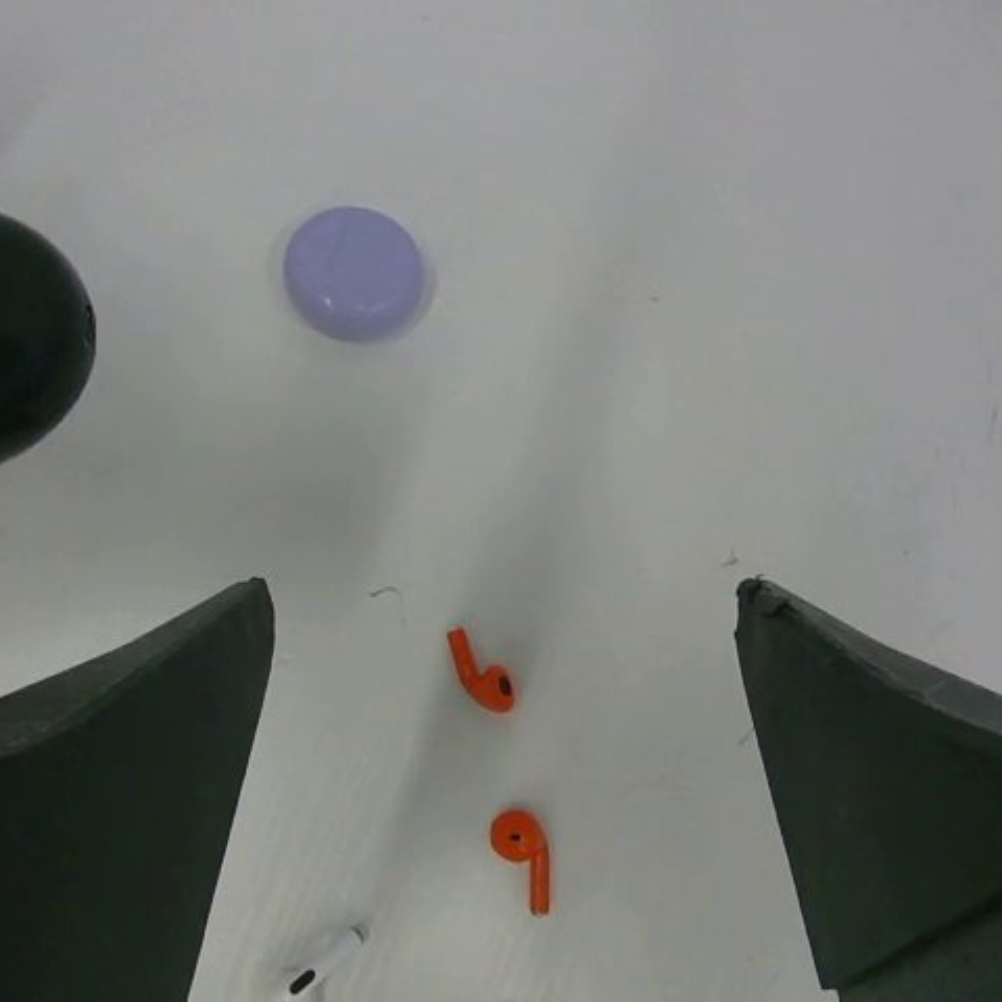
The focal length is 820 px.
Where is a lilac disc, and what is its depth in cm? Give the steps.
Position in the image: (353, 270)
Edge pixels: (284, 274), (422, 274)
Size in pixels = 422 − 284 = 138 px
Real size ≈ 4.8 cm
Distance = focal length × real size ÷ size in pixels = 820 × 4.8 ÷ 138 = 28.5 cm
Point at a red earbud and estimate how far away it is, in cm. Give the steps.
Position in the image: (516, 833)
Edge pixels: (503, 815), (550, 891)
Size in pixels = √((550 − 503)² + (891 − 815)²) = 89 px
Real size ≈ 2.7 cm
Distance = focal length × real size ÷ size in pixels = 820 × 2.7 ÷ 89 = 24.9 cm
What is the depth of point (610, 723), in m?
0.273
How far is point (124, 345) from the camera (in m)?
0.283
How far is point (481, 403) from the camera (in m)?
0.299
